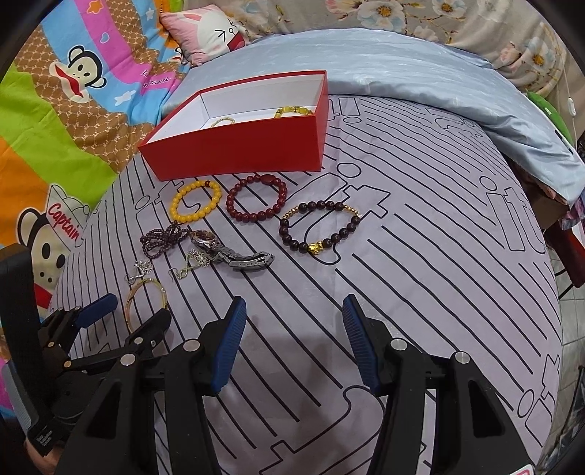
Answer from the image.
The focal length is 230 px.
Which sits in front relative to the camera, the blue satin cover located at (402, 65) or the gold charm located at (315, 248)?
That would be the gold charm.
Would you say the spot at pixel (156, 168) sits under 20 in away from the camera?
Yes.
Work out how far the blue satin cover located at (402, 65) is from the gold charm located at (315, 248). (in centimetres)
approx 52.9 cm
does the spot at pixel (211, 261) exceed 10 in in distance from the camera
No.
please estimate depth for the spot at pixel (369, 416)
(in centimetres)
It's roughly 11.0 cm from the lens.
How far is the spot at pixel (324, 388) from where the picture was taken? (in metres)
About 0.126 m from the camera.
